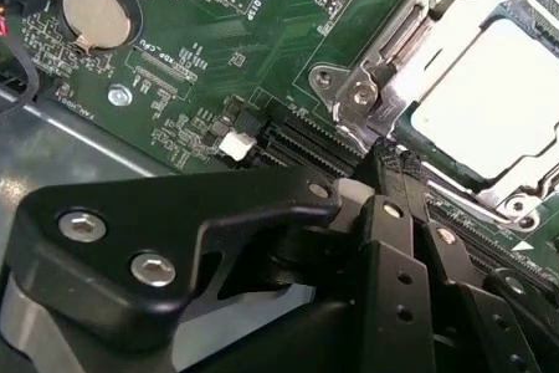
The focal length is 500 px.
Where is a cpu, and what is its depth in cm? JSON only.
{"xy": [511, 106], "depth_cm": 15.3}
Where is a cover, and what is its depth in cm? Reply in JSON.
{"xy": [466, 16], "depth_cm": 13.9}
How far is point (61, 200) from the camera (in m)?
0.073
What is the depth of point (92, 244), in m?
0.069
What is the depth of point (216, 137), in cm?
17.3
